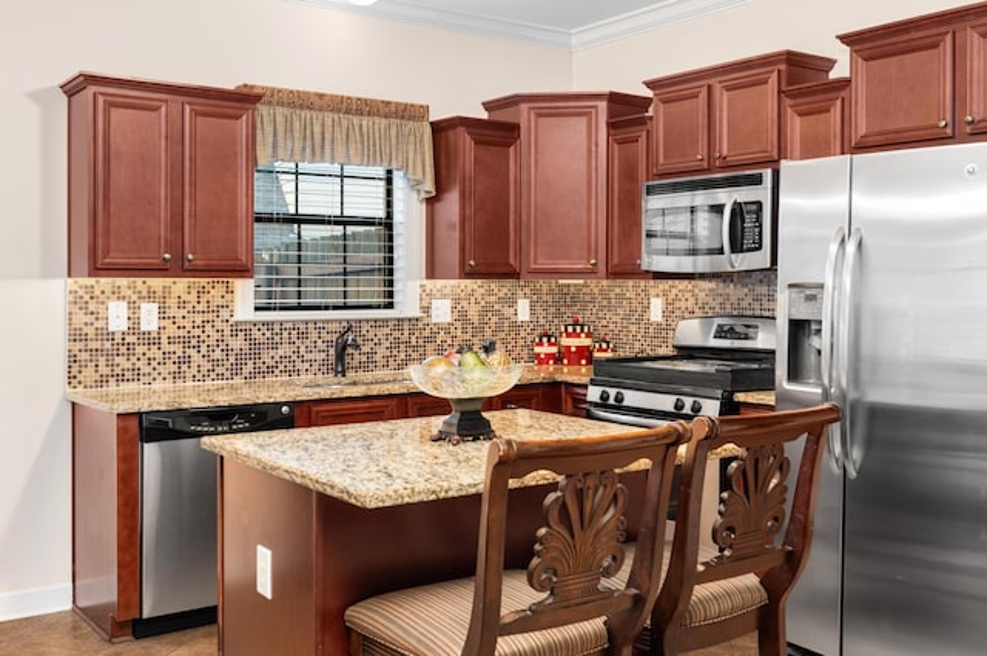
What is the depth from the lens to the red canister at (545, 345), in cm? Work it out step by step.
Opposite edges: (545, 330), (545, 365)
Physical size across the line of sight ≈ 19.8 cm
Apparent size = 365 - 330 = 35 px
Focal length ≈ 1060 px
Depth = focal length × physical size / apparent size = 1060 × 19.8 / 35 = 599.7 cm
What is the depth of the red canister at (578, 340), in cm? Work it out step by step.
Opposite edges: (575, 315), (575, 366)
Physical size across the line of sight ≈ 28.2 cm
Apparent size = 366 - 315 = 51 px
Depth = focal length × physical size / apparent size = 1060 × 28.2 / 51 = 586.1 cm
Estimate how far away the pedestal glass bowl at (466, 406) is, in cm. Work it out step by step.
Opposite edges: (409, 371), (522, 371)
Physical size across the line of sight ≈ 30.6 cm
Apparent size = 522 - 409 = 113 px
Depth = focal length × physical size / apparent size = 1060 × 30.6 / 113 = 287.0 cm
